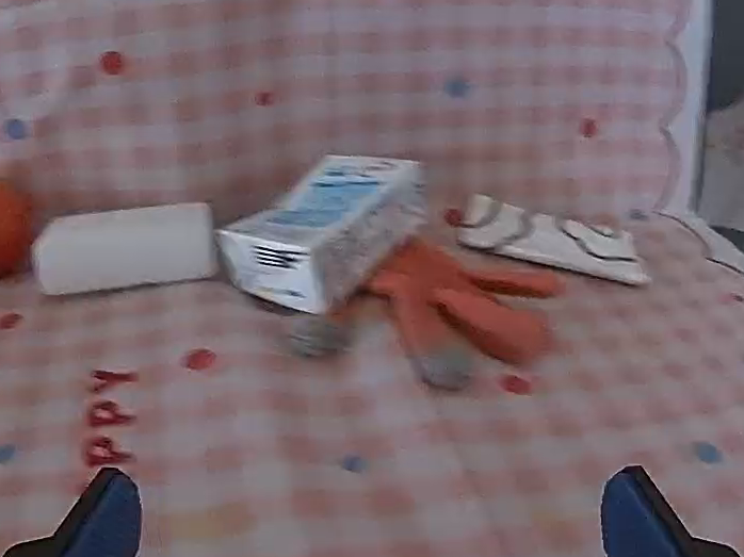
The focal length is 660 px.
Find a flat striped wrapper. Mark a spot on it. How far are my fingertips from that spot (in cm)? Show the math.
Where the fingertips would meet: at (366, 475), depth ≈ 13.1 cm
Flat striped wrapper: at (554, 241), depth ≈ 42.9 cm
Ahead = object depth - fingertip depth = 42.9 - 13.1 = 29.8 cm
Right of the fingertips ≈ 12.6 cm
Down from the fingertips ≈ -7.7 cm
Total distance = √(ahead² + right² + down²) = √(29.8² + 12.6² + (-7.7)²) = 33.3 cm
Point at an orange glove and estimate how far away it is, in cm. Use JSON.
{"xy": [458, 302], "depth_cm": 33.3}
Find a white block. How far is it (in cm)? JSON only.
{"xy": [125, 246], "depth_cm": 34.6}
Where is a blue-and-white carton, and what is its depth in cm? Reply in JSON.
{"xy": [325, 230], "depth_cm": 32.5}
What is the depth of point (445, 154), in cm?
45.0
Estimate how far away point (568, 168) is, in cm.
47.6
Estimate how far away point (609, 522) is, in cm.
10.7
